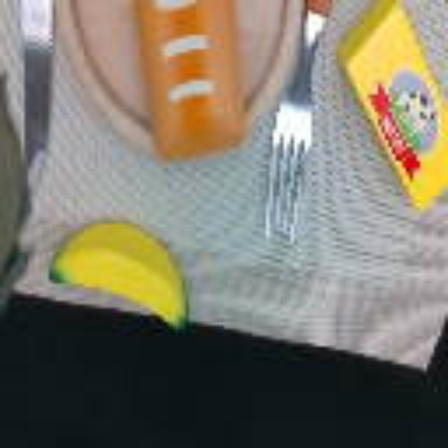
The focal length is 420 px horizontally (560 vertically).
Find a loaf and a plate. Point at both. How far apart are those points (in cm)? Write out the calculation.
Loaf: at (183, 68), depth ≈ 20.1 cm
Plate: at (110, 103), depth ≈ 23.5 cm
Offset in the image plane ≈ 4.4 cm
Depth offset = 23.5 - 20.1 = 3.4 cm
Total distance = √(offset in the image plane² + depth offset²) = √(4.4² + 3.4²) = 5.6 cm
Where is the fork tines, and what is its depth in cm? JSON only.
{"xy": [285, 180], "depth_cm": 25.7}
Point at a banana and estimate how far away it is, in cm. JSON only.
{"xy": [124, 271], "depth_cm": 25.6}
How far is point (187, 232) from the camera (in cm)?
26.7
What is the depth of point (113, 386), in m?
0.307
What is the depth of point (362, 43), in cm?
21.9
